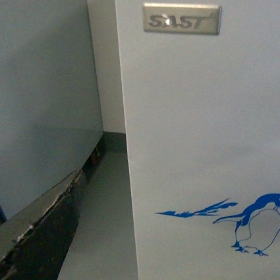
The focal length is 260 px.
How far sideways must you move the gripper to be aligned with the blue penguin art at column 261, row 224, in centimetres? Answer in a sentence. Relative to the jaws, the side-to-side position of the blue penguin art at column 261, row 224 is 12.7 centimetres to the right.
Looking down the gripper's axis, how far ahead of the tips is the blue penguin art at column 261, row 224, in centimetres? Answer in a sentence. The approach-axis offset between the TCP and the blue penguin art at column 261, row 224 is 17.3 centimetres.
